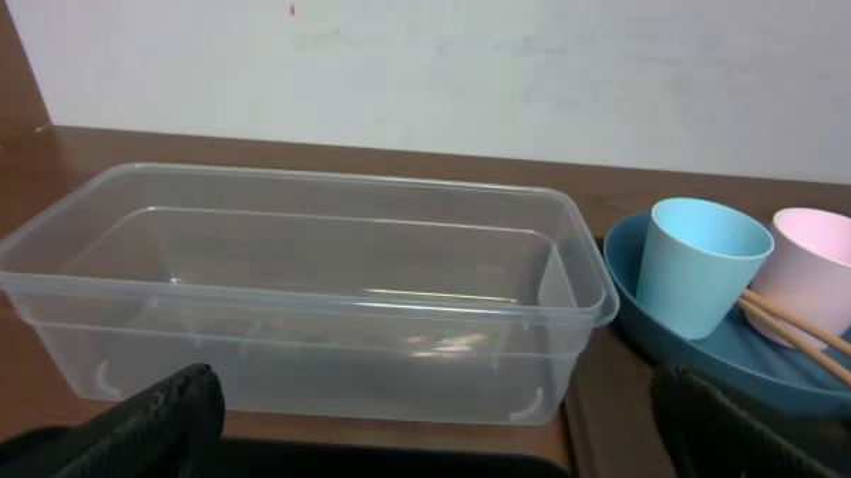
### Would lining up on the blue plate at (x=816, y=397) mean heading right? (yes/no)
Yes

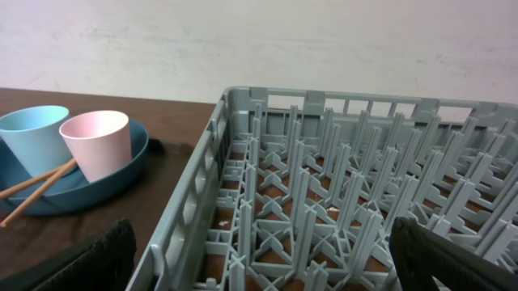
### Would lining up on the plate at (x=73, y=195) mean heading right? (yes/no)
No

